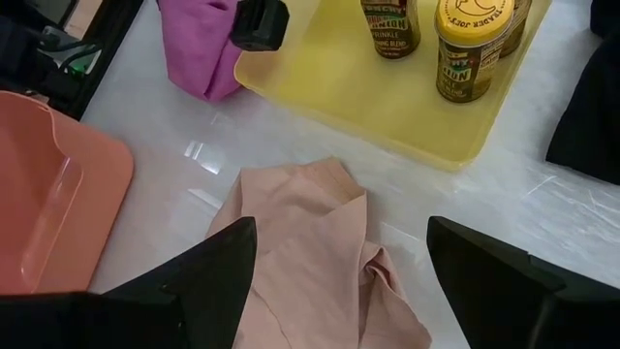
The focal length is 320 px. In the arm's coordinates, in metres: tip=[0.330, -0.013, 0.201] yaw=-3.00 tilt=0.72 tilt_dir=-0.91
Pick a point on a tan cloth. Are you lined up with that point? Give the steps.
Tan cloth: pixel (327, 303)
Spot straight below the gripper: (415, 246)
Offset right in the image ≈ -0.078 m
Offset up in the image ≈ -0.052 m
Image right, in the arm's axes = (cos(yaw), sin(yaw)) = (cos(-3.00), sin(-3.00)) = (-0.990, -0.141)
Image up, in the arm's axes = (-sin(yaw), cos(yaw)) = (0.141, -0.990)
Move = offset right × image right + offset up × image up = -0.078 × (-0.990, -0.141) + (-0.052) × (0.141, -0.990) = (0.070, 0.062) m
Goal = tip + move = (0.330, -0.013) + (0.070, 0.062) = (0.400, 0.049) m
Distance to move = √(0.070² + 0.062²) = 0.094 m
Lined up (within 0.02 m)? 0.094 ≥ 0.02, so no
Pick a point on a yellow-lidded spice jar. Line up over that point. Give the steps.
Yellow-lidded spice jar: pixel (472, 20)
Spot straight below the gripper: (415, 246)
Offset right in the image ≈ 0.060 m
Offset up in the image ≈ 0.144 m
Image right, in the arm's axes = (cos(yaw), sin(yaw)) = (cos(-3.00), sin(-3.00)) = (-0.990, -0.141)
Image up, in the arm's axes = (-sin(yaw), cos(yaw)) = (0.141, -0.990)
Move = offset right × image right + offset up × image up = 0.060 × (-0.990, -0.141) + 0.144 × (0.141, -0.990) = (-0.039, -0.151) m
Goal = tip + move = (0.330, -0.013) + (-0.039, -0.151) = (0.291, -0.164) m
Distance to move = √((-0.039)² + (-0.151)²) = 0.156 m
Already lined up (within 0.02 m)? 0.156 ≥ 0.02, so no
